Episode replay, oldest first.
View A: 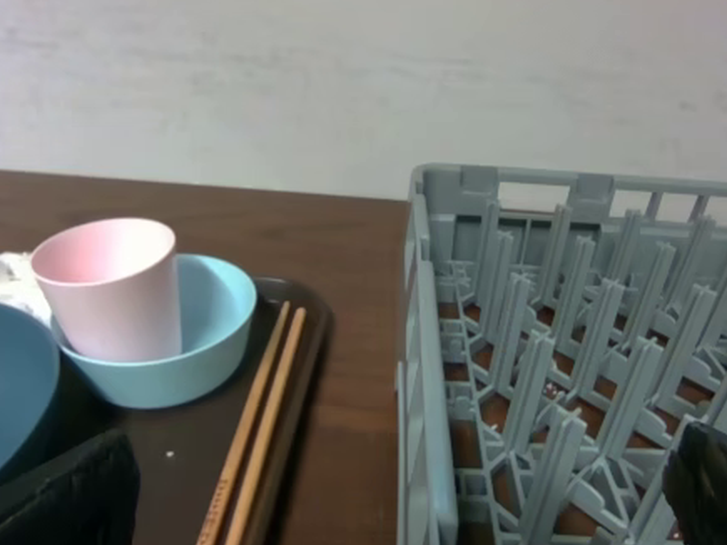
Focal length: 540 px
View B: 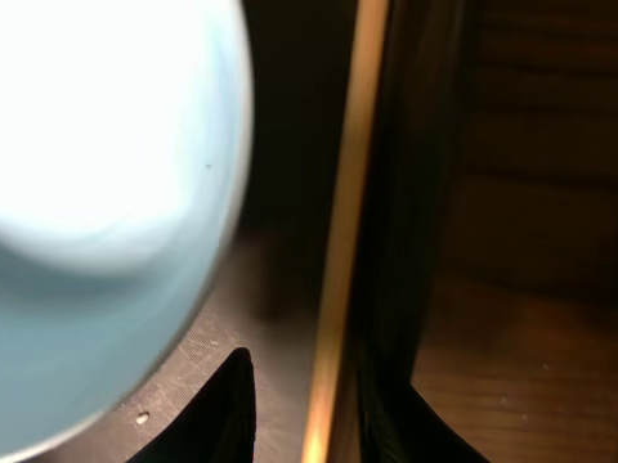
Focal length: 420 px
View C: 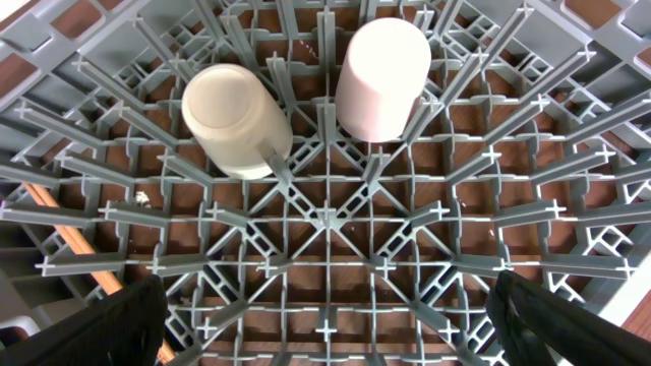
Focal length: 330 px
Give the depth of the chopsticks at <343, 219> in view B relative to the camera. Roughly 10.5 centimetres
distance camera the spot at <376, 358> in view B Roughly 8.6 centimetres
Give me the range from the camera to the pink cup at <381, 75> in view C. Roughly 22.5 centimetres
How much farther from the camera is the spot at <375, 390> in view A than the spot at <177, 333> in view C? 7.5 centimetres
